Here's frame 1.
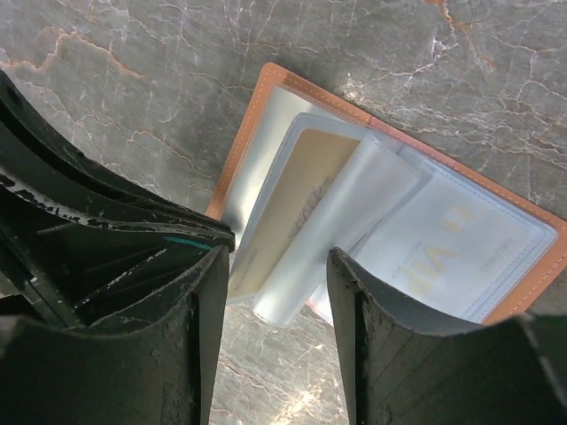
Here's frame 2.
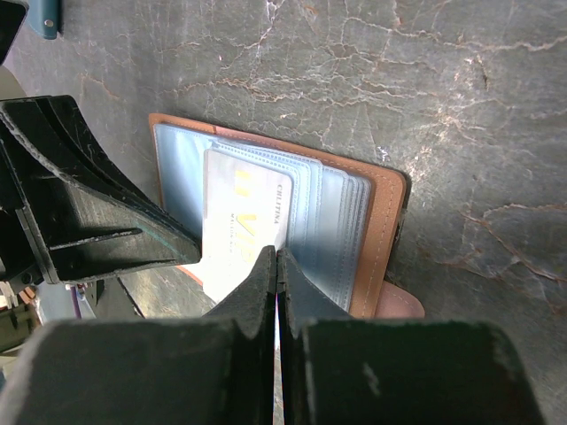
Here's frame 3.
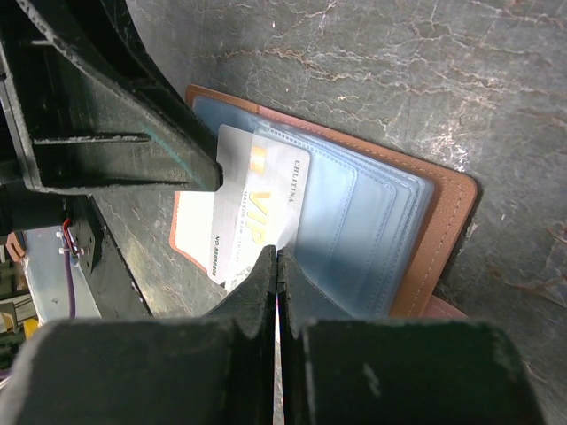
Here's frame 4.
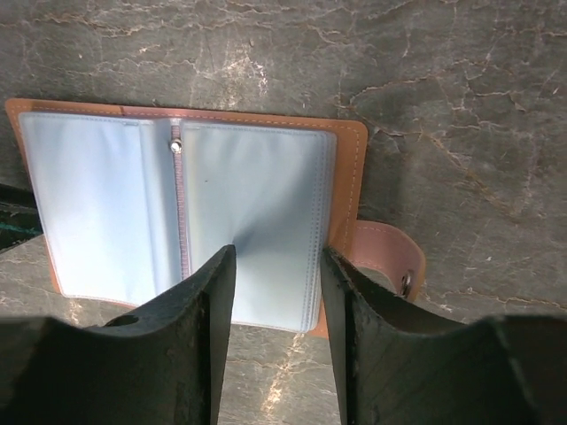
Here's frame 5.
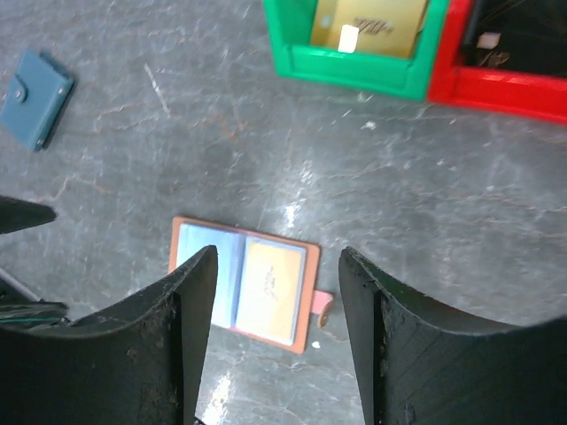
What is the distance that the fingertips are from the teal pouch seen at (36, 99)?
434 millimeters
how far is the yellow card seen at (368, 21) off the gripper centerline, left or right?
right 74 millimeters
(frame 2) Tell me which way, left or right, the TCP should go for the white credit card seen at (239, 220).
left
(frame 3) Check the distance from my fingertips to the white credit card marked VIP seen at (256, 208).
24 millimeters
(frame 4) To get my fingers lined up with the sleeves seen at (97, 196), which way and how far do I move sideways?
left 81 millimeters
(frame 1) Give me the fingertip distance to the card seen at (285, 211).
19 millimeters
